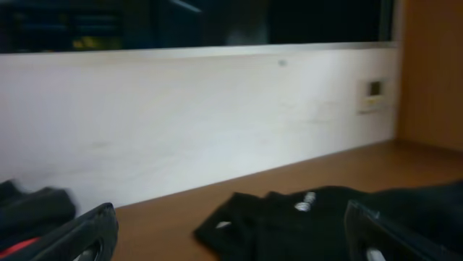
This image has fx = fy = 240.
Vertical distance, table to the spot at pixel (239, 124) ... 163 millimetres
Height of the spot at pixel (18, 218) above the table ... 125 millimetres
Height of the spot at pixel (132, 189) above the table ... 38 millimetres
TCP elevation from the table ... 258 millimetres
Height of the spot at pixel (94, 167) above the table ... 114 millimetres
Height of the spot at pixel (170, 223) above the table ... 0 millimetres
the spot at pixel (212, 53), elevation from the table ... 365 millimetres
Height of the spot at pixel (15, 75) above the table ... 338 millimetres
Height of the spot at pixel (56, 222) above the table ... 93 millimetres
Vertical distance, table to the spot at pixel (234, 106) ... 218 millimetres
